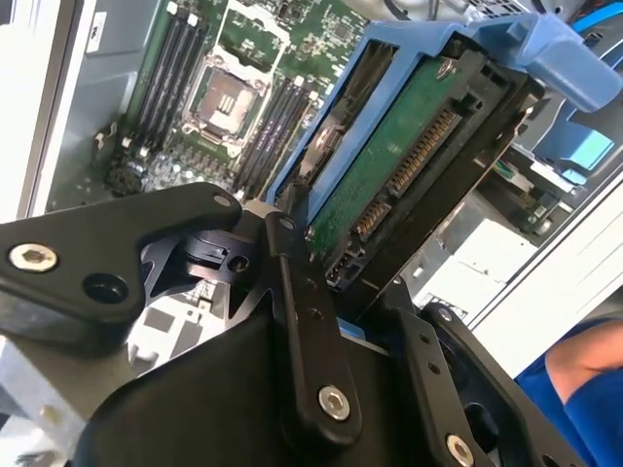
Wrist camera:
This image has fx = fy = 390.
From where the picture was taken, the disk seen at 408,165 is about 104 mm away.
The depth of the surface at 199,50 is 400 mm.
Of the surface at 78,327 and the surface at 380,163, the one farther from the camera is the surface at 380,163.
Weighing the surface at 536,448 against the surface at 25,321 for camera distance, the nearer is the surface at 25,321.
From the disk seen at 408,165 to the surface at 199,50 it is 371 mm.
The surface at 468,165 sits 98 mm from the camera.
